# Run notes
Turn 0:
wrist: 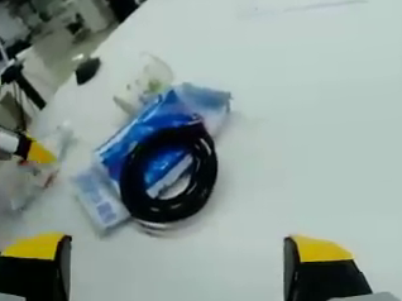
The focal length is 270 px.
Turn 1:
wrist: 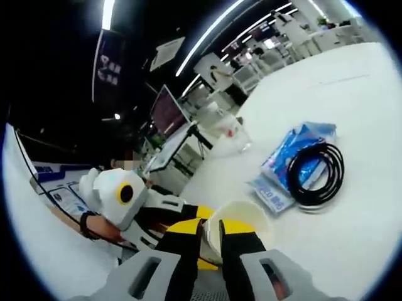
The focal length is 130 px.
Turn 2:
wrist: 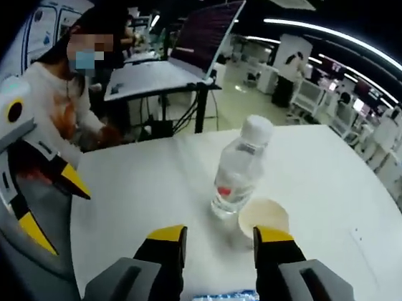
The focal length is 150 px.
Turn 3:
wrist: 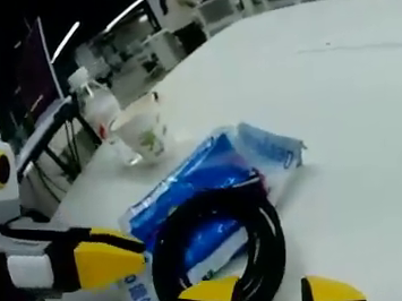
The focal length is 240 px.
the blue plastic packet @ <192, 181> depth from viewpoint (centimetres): 22.4
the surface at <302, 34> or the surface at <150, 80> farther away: surface at <150, 80>
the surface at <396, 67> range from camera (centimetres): 23.4
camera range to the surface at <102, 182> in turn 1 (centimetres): 12.5
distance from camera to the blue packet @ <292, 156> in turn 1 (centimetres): 21.6
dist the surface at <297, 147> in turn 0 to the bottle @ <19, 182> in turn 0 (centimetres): 47.0
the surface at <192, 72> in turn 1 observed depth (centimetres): 426.5
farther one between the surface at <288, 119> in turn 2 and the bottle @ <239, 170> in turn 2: surface at <288, 119> in turn 2
